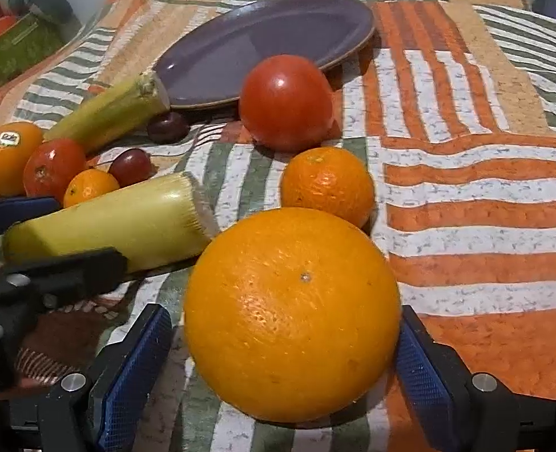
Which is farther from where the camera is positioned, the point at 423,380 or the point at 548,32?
the point at 548,32

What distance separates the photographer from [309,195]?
12.3 cm

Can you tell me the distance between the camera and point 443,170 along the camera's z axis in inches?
5.86

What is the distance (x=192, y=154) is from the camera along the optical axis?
186 mm

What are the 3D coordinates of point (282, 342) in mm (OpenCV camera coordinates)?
(1, 27, 80)

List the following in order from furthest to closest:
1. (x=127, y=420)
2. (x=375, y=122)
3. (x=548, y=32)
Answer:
1. (x=548, y=32)
2. (x=375, y=122)
3. (x=127, y=420)

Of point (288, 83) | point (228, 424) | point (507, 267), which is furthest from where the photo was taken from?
point (288, 83)

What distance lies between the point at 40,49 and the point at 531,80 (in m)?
1.710

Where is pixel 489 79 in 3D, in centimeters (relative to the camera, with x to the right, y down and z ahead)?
(13.7, -9.5, 18.5)

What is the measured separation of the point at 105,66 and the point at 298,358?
0.336 meters

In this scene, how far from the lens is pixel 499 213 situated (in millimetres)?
127

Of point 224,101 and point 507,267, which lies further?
point 224,101

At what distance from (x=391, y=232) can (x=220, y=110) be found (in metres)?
0.142

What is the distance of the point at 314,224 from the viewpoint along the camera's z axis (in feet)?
0.314

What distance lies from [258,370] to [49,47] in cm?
175.1

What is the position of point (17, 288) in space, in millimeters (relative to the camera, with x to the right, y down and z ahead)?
(-76, 18, 82)

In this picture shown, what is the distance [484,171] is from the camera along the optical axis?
0.139 meters

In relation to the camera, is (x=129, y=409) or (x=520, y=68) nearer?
(x=129, y=409)

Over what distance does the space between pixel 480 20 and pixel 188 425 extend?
0.358 m

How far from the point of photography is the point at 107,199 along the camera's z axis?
133 millimetres

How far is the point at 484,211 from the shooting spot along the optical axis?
12.9 centimetres

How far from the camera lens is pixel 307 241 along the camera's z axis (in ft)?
0.298
